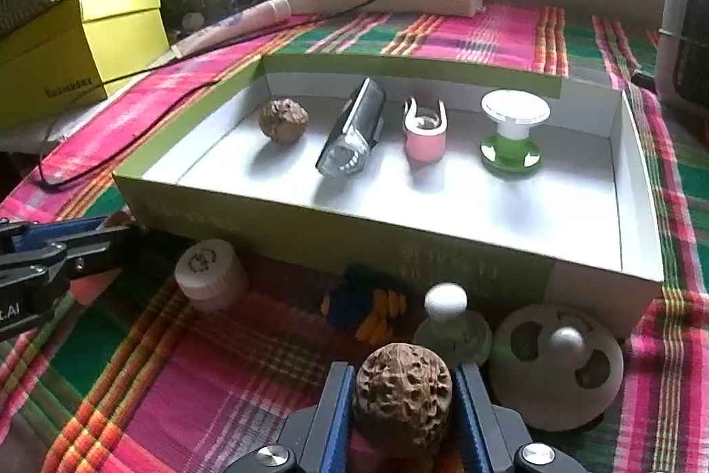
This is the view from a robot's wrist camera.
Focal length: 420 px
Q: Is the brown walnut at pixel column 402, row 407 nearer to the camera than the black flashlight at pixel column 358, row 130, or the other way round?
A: Looks like the brown walnut.
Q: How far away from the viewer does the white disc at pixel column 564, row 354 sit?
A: About 12 cm.
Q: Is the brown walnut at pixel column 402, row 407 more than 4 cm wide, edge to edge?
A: nope
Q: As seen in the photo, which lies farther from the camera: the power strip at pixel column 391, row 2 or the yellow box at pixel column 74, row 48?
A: The power strip is the more distant one.
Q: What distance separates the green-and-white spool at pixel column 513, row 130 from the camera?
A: That's 19 cm.
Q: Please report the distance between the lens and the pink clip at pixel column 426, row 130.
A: Roughly 22 cm from the viewpoint.
